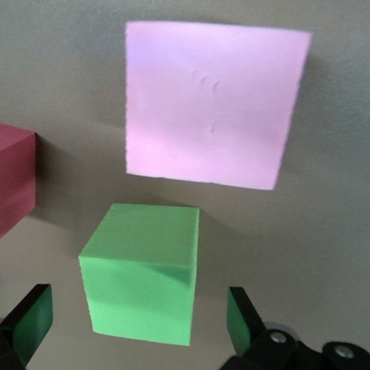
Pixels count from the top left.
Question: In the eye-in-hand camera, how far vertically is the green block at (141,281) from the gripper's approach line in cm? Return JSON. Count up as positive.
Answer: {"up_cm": 1.4}

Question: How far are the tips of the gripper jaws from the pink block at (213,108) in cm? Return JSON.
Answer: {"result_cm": 11.0}

